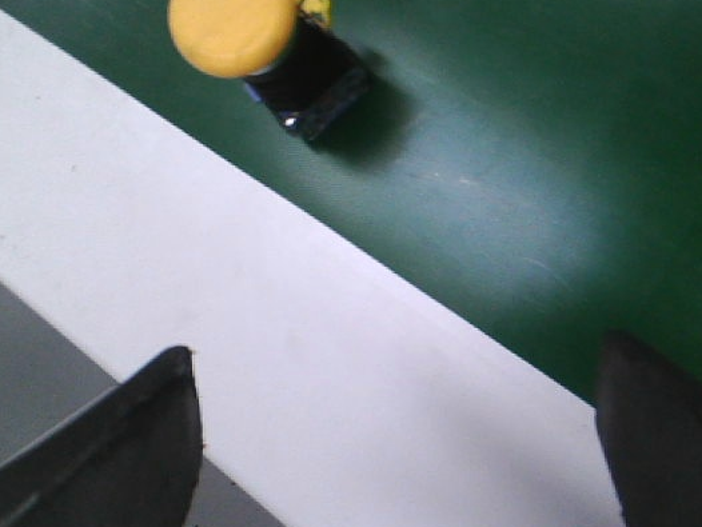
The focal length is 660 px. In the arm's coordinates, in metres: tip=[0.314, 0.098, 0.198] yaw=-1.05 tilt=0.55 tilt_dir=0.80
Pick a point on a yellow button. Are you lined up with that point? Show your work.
Yellow button: pixel (232, 8)
Going straight down, the gripper lands at: (473, 348)
Gap right in the image: about -0.055 m
Gap up in the image: about 0.101 m
Image right, in the arm's axes = (cos(yaw), sin(yaw)) = (cos(-1.05), sin(-1.05)) = (0.498, -0.867)
Image up, in the arm's axes = (-sin(yaw), cos(yaw)) = (0.867, 0.498)
Move = gap right * image right + gap up * image up = -0.055 * (0.498, -0.867) + 0.101 * (0.867, 0.498) = (0.060, 0.098) m
Goal = tip + move = (0.314, 0.098) + (0.060, 0.098) = (0.374, 0.196) m
Distance to move = sqrt(0.060^2 + 0.098^2) = 0.115 m
Lined up (within 0.02 m)? 0.115 >= 0.02, so no
